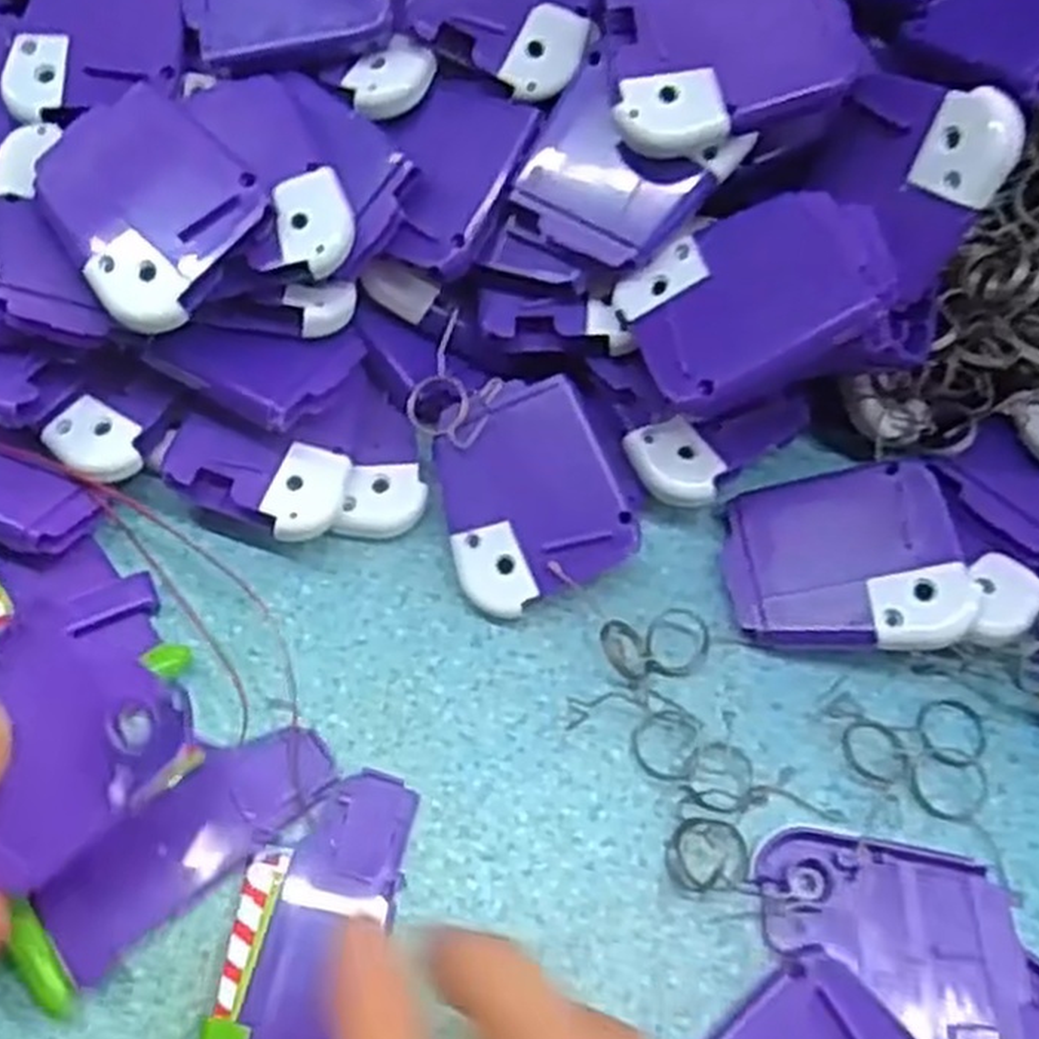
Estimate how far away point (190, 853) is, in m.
0.286
